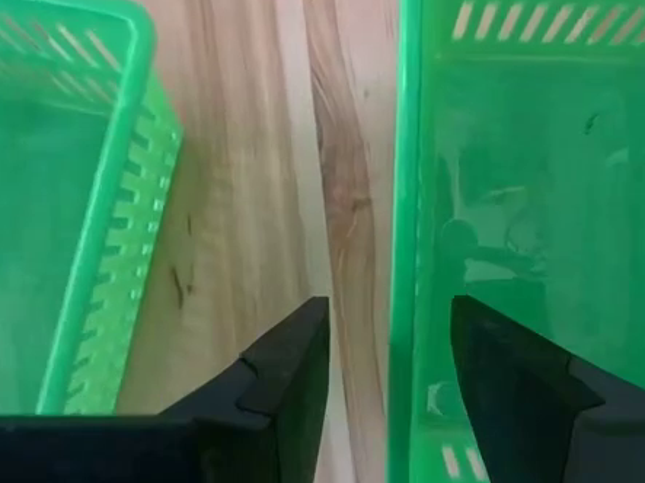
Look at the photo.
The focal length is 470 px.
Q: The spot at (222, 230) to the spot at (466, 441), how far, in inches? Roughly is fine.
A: I'd say 4 in.
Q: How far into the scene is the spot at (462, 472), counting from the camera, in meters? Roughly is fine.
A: I'd estimate 0.14 m.
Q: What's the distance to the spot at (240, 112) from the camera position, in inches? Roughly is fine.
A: It's 6 in away.
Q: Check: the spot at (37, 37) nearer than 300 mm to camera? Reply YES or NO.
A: YES.
